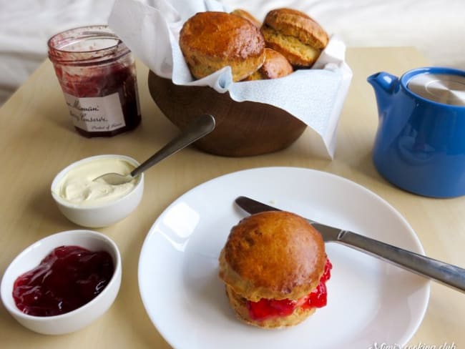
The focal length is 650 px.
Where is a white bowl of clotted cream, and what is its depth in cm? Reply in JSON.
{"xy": [97, 192], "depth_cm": 52.5}
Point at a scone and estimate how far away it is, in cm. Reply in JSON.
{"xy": [275, 269], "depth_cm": 44.6}
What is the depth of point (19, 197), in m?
0.565
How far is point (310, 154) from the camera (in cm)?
61.8
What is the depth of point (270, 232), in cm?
45.9
